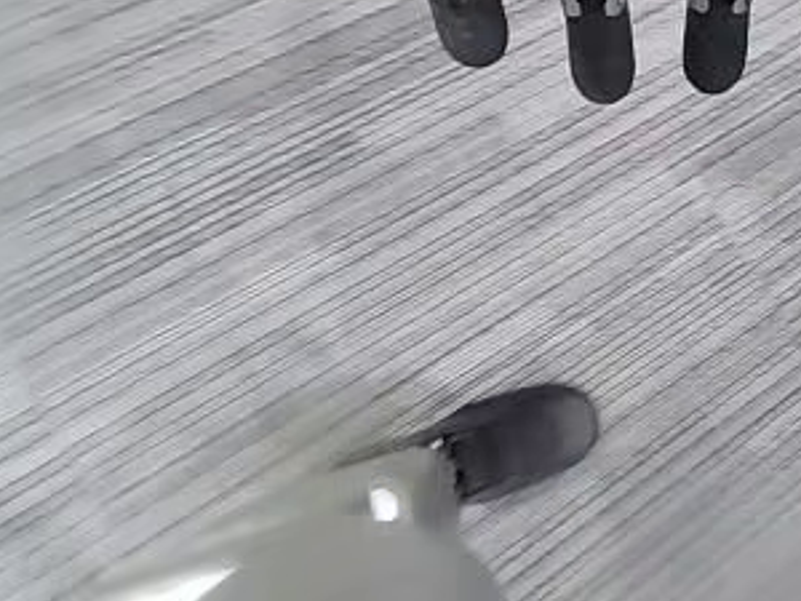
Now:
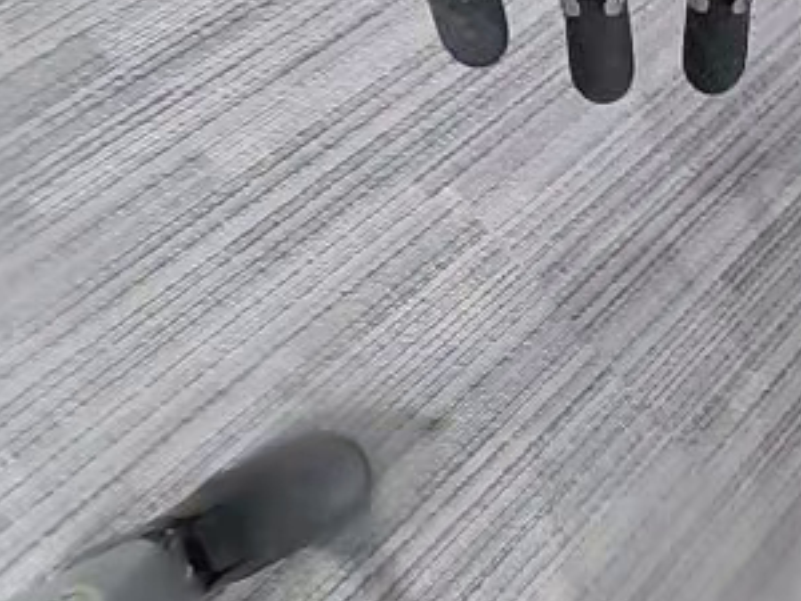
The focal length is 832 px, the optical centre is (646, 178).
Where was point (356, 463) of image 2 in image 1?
[586, 417]
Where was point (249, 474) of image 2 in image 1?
[502, 408]
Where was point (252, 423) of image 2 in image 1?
[507, 363]
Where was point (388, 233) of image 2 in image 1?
[641, 216]
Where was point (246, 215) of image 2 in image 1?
[526, 178]
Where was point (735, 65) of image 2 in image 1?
on the gripper
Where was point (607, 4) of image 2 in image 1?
on the gripper
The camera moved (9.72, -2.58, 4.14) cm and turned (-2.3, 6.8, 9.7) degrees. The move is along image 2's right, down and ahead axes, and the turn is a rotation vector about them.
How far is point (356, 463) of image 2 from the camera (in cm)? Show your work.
Same point in image 1: (586, 417)
Lens distortion: small
Without the rotation = (586, 417) rotated by (2.3, -6.8, -9.7) degrees = (526, 399)
Disparity in x = 526 - 356 = 170 px
Pixels from centre = 526 - 646 = -120 px
Depth = (focal length * move right - pixels from centre * move ahead) / disparity = (832 * 9.72 - (-120) * 4.14) / 170 = (8087.04 - (-496.8)) / 170 = 8583.84 / 170 = 50.5 cm
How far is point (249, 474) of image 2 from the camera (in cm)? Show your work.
Same point in image 1: (502, 408)
Lens distortion: small
Without the rotation = (502, 408) rotated by (2.3, -6.8, -9.7) degrees = (439, 407)
Disparity in x = 439 - 249 = 190 px
Pixels from centre = 439 - 646 = -207 px
Depth = (focal length * move right - pixels from centre * move ahead) / disparity = (832 * 9.72 - (-207) * 4.14) / 190 = (8087.04 - (-856.98)) / 190 = 8944.02 / 190 = 47.1 cm
